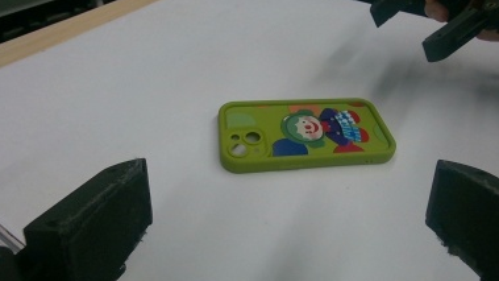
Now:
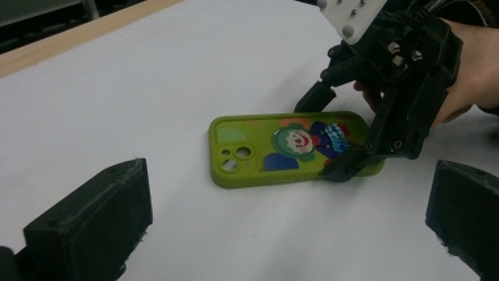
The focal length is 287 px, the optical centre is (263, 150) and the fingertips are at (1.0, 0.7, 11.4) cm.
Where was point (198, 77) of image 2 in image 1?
[206, 63]
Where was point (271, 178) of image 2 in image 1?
[281, 164]
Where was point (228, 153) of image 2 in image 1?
[237, 138]
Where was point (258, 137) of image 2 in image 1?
[268, 123]
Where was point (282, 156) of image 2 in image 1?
[291, 142]
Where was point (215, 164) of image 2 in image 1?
[224, 148]
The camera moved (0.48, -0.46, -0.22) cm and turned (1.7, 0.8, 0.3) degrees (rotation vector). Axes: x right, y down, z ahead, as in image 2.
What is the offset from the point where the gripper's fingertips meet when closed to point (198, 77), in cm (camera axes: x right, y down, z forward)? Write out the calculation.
In image 1: (206, 63)
Lens distortion: small
Without the rotation = (206, 63) rotated by (-1.7, -0.8, -0.3) degrees = (202, 72)
Disparity in y = 72 - 77 = -5 px, too small to triangulate
Depth by eye ≈ 33.6 cm
Right of the camera = (x - centre x) · depth / focal length = (198 - 263) · 33.6 / 287 = -7.6 cm
Down from the camera = (y - centre y) · depth / focal length = (77 - 150) · 33.6 / 287 = -8.5 cm
Offset = (right, down, depth) - fingertips = (-7.6, -8.5, 33.6) - (1.0, 0.7, 11.4) = (-8.6, -9.2, 22.2) cm
If I closed now, would that point be between the fingertips? no
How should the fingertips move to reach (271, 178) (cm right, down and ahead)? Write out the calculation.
In image 1: (281, 164)
Lens distortion: small
Without the rotation = (281, 164) rotated by (-1.7, -0.8, -0.3) degrees = (277, 172)
Disparity in x = 277 - 271 = 6 px, too small to triangulate
Depth by eye ≈ 23.1 cm
Right of the camera = (x - centre x) · depth / focal length = (271 - 263) · 23.1 / 287 = 0.6 cm
Down from the camera = (y - centre y) · depth / focal length = (178 - 150) · 23.1 / 287 = 2.3 cm
Offset = (right, down, depth) - fingertips = (0.6, 2.3, 23.1) - (1.0, 0.7, 11.4) = (-0.4, 1.6, 11.7) cm
If I closed now, would that point be between the fingertips? no
